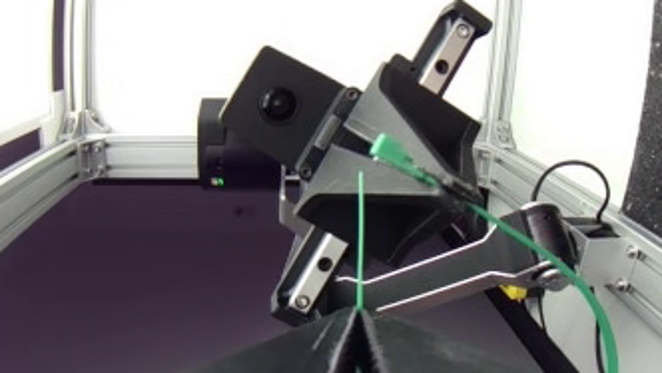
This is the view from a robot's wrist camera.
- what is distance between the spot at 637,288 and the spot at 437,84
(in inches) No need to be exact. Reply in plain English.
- Straight line: 14 inches.
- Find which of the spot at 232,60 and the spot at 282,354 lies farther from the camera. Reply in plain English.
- I think the spot at 232,60.
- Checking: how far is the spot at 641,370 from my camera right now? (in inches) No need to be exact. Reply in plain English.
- 16 inches, roughly.
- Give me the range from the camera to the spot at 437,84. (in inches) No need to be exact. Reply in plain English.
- It's roughly 8 inches from the lens.
